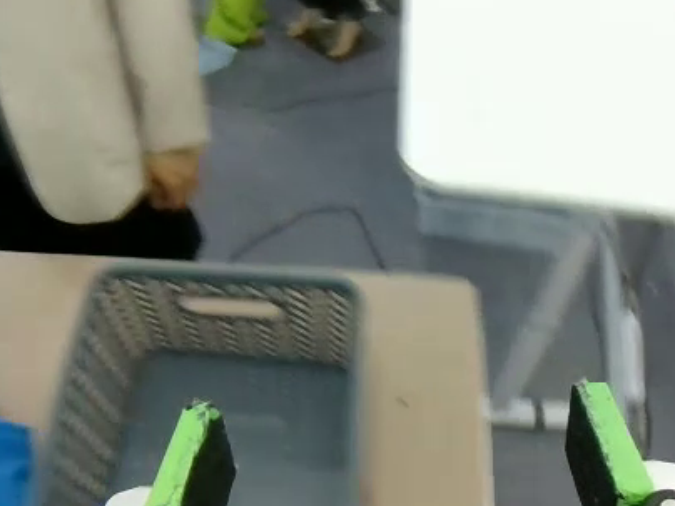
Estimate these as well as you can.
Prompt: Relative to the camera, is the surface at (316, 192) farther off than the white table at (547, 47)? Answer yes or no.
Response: yes

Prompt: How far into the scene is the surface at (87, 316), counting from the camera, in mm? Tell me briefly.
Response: The surface at (87, 316) is at a depth of 448 millimeters.

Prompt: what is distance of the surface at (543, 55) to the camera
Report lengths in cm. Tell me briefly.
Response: The distance from the camera to the surface at (543, 55) is 87.7 centimeters.

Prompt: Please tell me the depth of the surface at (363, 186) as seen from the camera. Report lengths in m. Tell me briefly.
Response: The surface at (363, 186) has a depth from the camera of 1.922 meters.

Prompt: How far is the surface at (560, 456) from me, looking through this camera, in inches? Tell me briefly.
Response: The camera is separated from the surface at (560, 456) by 54.0 inches.

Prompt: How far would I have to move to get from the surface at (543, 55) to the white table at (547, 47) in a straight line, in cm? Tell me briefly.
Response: The surface at (543, 55) and the white table at (547, 47) sit about 3.0 centimeters from each other.

